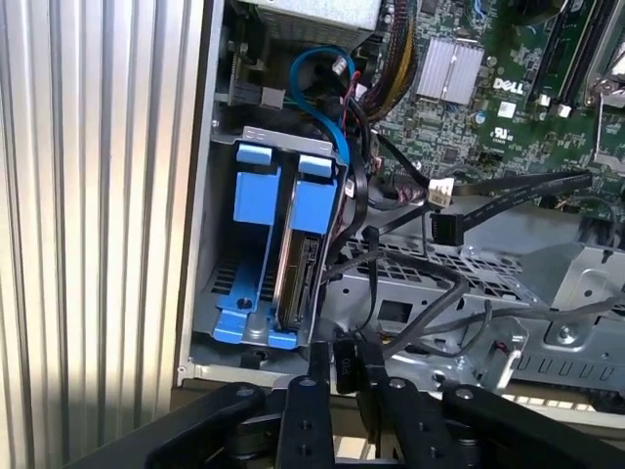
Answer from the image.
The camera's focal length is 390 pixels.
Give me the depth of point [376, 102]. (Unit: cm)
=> roughly 25.3 cm
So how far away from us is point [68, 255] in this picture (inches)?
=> roughly 14.3 in
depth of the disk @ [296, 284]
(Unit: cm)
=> roughly 22.1 cm
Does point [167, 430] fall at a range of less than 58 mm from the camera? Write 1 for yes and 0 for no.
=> 0
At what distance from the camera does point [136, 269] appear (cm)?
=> roughly 37.3 cm
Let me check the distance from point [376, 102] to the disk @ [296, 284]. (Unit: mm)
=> roughly 131 mm
